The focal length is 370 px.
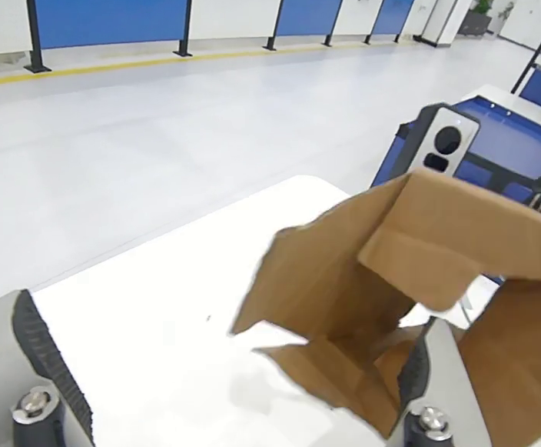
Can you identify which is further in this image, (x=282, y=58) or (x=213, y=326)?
(x=282, y=58)

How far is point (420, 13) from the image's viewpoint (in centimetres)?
617.6

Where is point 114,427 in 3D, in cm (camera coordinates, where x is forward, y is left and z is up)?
(28.4, 13.7, -17.6)

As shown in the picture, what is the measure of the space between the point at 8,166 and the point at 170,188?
77.1 cm

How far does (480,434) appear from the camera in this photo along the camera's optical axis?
0.269 ft

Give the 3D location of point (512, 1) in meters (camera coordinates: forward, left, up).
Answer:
(6.095, -3.490, 3.197)

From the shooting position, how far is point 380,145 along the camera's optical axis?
3.111 m

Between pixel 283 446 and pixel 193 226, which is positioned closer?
pixel 283 446

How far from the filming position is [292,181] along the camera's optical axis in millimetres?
735

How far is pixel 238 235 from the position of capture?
1.847 ft

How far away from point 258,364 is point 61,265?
119.3 cm

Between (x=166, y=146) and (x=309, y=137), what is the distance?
1108mm

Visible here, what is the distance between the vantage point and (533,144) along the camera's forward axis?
96.3cm

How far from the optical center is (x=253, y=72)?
12.693 ft

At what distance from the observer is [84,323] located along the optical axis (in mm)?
365

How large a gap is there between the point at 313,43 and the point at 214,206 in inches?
168.55

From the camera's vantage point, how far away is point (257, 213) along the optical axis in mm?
621

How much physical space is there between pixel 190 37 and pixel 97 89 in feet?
4.780

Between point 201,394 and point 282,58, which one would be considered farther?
point 282,58

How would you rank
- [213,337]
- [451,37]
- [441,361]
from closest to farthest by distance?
[441,361] → [213,337] → [451,37]

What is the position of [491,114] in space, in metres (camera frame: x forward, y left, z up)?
(1.115, -0.599, 0.292)

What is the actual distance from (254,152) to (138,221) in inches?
41.43

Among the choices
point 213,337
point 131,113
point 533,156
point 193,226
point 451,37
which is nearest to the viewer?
point 213,337
